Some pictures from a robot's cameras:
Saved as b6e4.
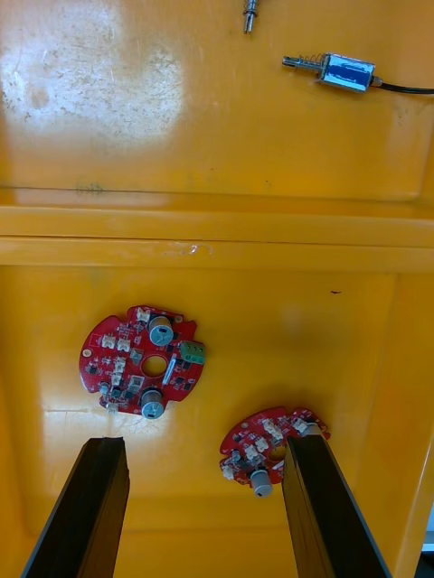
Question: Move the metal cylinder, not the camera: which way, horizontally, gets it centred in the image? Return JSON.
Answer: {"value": "right"}

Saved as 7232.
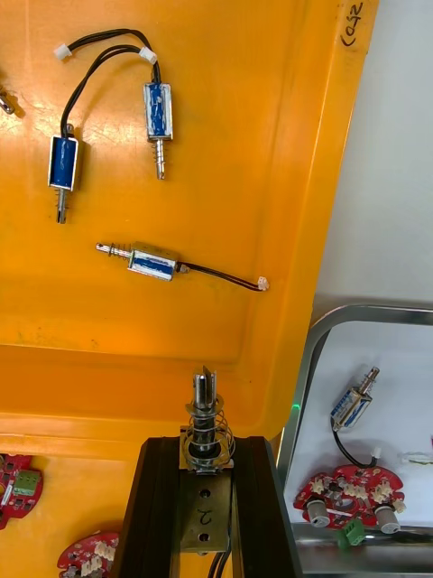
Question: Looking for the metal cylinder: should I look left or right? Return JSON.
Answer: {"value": "right"}

